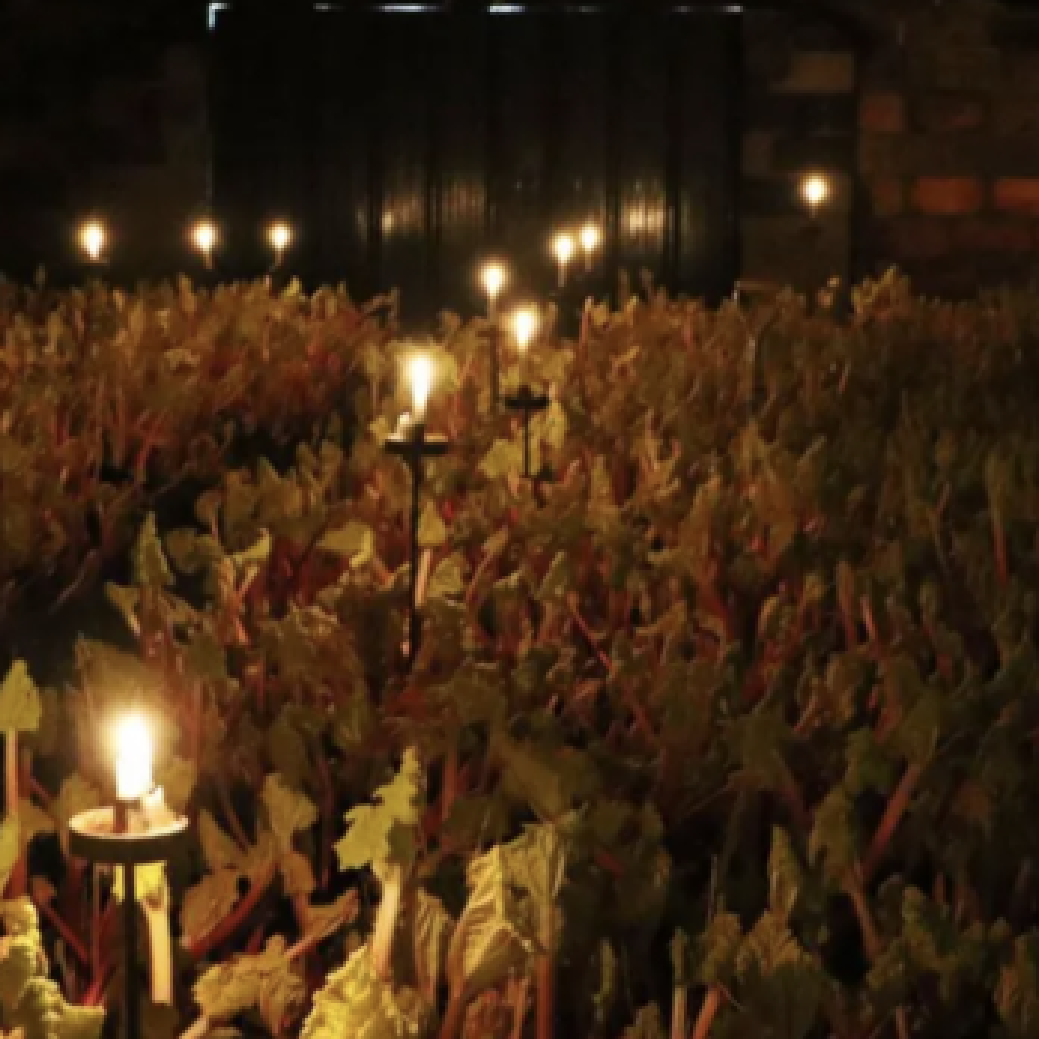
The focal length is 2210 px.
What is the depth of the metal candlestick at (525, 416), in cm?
520.5
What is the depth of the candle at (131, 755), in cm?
193.3
